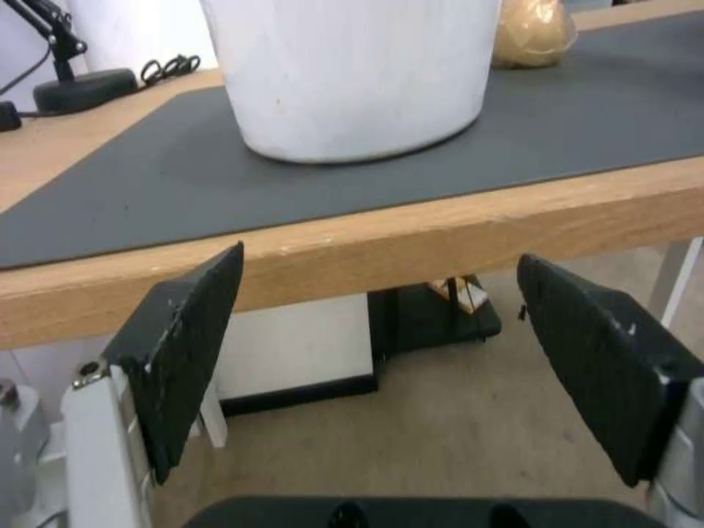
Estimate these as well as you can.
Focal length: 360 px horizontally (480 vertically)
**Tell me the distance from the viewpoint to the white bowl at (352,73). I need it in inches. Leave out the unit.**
8.1

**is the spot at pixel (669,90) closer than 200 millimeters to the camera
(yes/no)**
No.

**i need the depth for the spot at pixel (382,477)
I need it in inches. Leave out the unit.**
36.4

